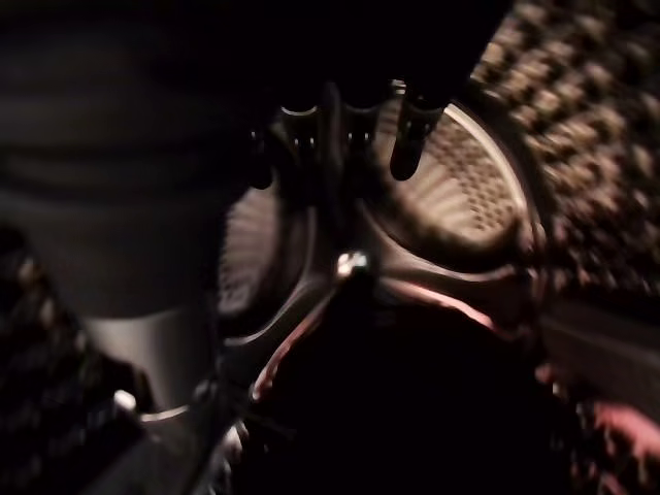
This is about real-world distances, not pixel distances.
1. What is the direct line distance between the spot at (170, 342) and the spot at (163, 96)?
Around 0.064 m.
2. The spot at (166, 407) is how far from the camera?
The camera is 0.101 m from the spot at (166, 407).
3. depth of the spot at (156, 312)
It's about 0.085 m away.
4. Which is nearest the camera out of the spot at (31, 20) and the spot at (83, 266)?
The spot at (31, 20) is closer to the camera.
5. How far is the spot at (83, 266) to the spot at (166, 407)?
Around 0.053 m.
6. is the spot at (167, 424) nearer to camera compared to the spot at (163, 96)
No.
